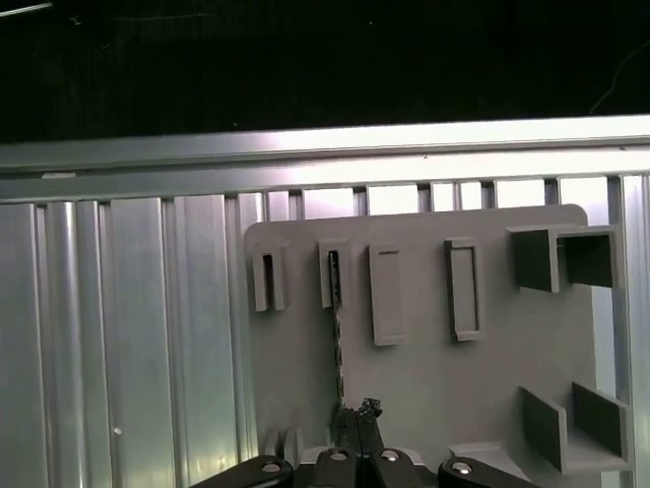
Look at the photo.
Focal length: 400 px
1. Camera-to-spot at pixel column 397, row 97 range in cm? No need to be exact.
~93 centimetres.
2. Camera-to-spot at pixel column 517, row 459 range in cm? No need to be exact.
~25 centimetres.
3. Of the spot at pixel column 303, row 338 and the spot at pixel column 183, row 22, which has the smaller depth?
The spot at pixel column 303, row 338.
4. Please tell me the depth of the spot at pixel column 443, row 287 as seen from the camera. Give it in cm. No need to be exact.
~24 centimetres.
